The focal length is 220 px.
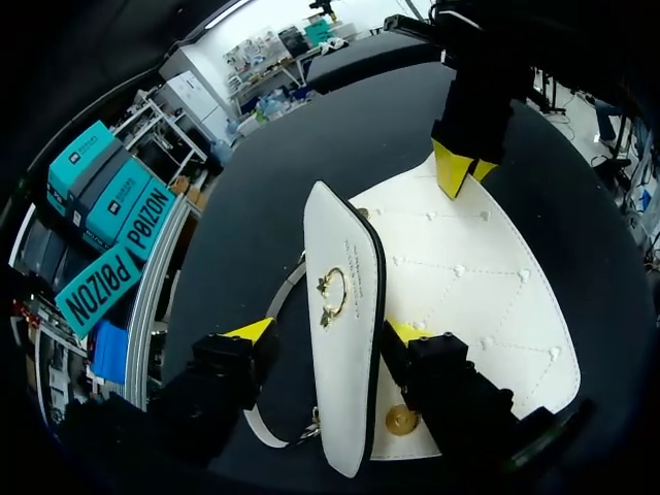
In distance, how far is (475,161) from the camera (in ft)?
0.37

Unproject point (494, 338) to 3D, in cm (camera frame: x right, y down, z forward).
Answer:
(8.5, 4.8, 8.1)

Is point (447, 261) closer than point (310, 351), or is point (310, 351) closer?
point (447, 261)

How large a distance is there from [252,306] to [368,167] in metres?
0.22

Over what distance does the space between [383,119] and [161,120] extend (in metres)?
4.07

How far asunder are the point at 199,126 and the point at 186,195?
3.40m

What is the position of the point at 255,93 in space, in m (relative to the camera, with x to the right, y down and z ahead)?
(-1.611, -3.289, 3.694)

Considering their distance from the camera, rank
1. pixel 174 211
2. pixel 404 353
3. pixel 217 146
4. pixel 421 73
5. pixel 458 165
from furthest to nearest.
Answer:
pixel 217 146 > pixel 174 211 > pixel 421 73 > pixel 458 165 > pixel 404 353

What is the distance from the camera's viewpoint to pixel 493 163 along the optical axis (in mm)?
112

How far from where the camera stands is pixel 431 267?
12.1 centimetres

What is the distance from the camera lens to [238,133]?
3.65m

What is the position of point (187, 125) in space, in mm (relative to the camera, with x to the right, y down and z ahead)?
(-2596, -2186, 2906)

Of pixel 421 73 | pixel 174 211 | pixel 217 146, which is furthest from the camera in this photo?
pixel 217 146

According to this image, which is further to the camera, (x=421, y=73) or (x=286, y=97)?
(x=286, y=97)

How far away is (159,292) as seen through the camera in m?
0.57

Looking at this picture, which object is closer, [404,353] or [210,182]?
[404,353]

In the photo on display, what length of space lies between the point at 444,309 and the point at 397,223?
76 mm

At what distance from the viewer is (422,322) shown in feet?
0.36

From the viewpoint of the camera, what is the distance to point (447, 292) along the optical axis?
0.11 m

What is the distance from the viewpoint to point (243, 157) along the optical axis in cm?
51.2

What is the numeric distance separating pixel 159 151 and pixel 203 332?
357.5 centimetres

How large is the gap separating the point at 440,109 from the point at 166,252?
35.45 inches

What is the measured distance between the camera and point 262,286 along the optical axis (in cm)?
23.7
